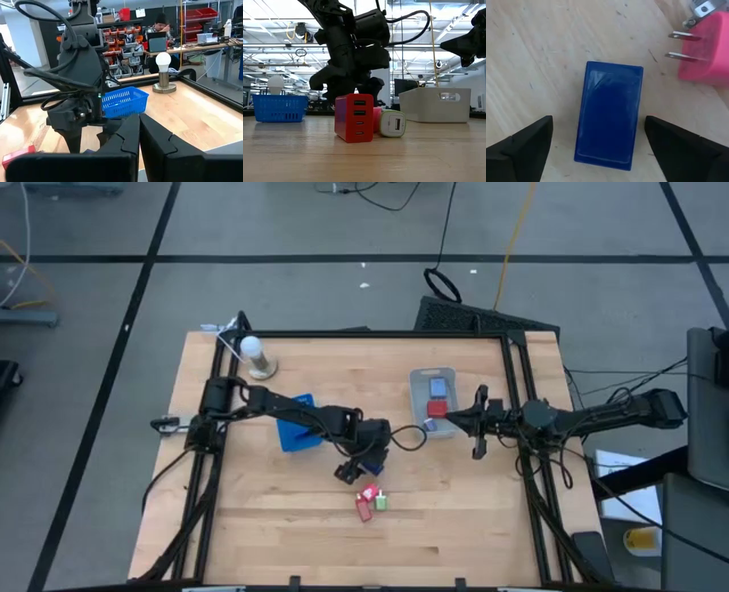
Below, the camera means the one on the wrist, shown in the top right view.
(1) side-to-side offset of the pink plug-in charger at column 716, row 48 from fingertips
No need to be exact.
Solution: That's 0.05 m right.
